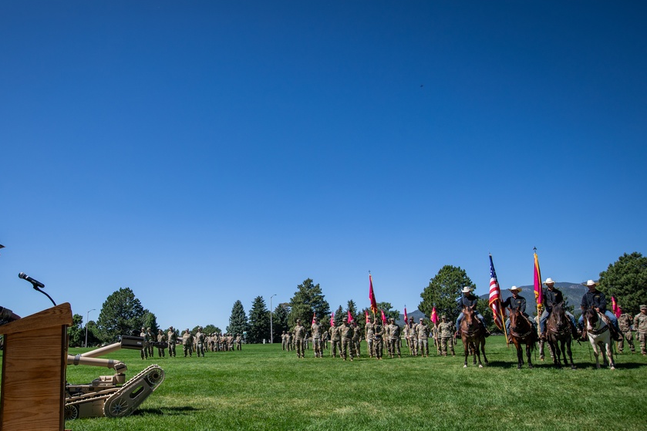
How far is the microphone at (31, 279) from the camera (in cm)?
505.1
